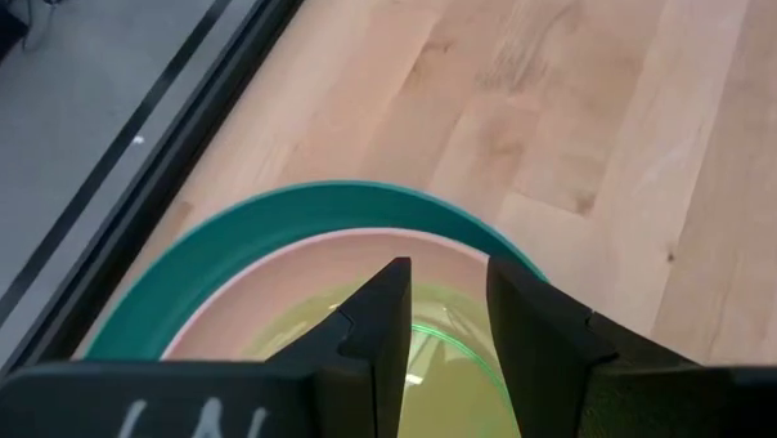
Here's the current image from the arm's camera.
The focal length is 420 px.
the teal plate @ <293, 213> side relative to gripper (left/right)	Left.
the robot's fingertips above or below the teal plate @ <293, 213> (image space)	Below.
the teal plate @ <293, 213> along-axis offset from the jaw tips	11.2 cm.
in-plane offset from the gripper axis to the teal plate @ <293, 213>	Left 7.4 cm, down 2.2 cm.
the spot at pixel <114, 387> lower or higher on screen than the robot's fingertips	Lower.
